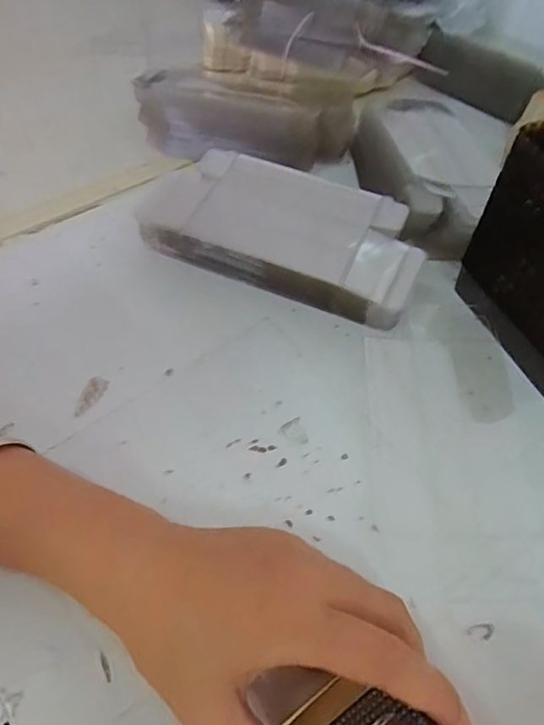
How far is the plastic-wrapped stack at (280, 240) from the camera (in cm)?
37.2
